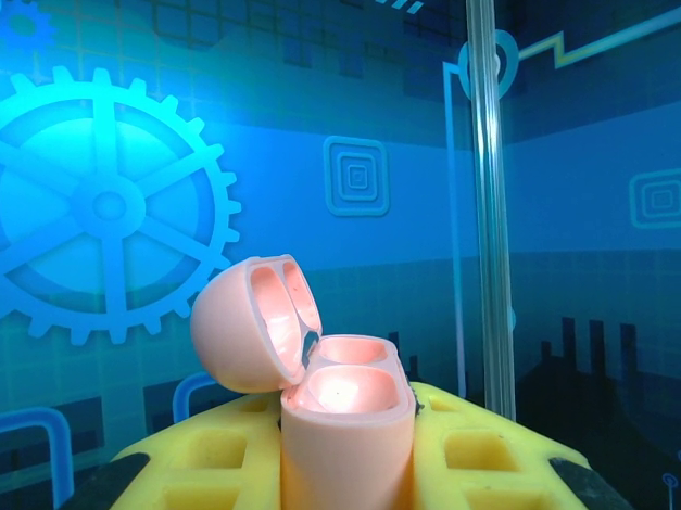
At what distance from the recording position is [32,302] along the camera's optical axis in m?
0.41

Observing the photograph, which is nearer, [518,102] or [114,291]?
[114,291]

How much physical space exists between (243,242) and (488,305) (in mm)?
463

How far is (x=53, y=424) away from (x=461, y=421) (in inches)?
18.63

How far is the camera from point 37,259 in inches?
16.08

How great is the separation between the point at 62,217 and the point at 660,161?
2.371 ft

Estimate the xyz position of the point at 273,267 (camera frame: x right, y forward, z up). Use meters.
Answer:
(-0.014, 0.090, -0.003)

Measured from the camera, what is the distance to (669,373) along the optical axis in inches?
22.17

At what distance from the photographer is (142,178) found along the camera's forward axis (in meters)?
0.46

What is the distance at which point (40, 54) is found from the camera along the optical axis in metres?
0.41

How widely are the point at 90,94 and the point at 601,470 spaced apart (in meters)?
0.86

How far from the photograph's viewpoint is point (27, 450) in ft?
1.31

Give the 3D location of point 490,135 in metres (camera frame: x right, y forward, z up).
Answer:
(0.265, 0.746, 0.213)

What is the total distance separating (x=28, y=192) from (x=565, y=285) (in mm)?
722

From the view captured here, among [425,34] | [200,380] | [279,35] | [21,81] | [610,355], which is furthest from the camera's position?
[425,34]

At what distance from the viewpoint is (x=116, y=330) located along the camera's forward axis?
445 mm

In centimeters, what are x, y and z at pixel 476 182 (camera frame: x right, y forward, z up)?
(24.4, 75.8, 13.0)

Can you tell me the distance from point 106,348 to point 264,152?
293mm

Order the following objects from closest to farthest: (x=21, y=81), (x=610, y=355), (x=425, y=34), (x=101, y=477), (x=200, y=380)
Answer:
(x=101, y=477)
(x=21, y=81)
(x=200, y=380)
(x=610, y=355)
(x=425, y=34)

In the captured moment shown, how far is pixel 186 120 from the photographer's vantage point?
1.612 feet

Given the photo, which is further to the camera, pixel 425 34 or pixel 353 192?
pixel 425 34

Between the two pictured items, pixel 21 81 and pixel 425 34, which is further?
pixel 425 34

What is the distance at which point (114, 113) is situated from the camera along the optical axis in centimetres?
44.9
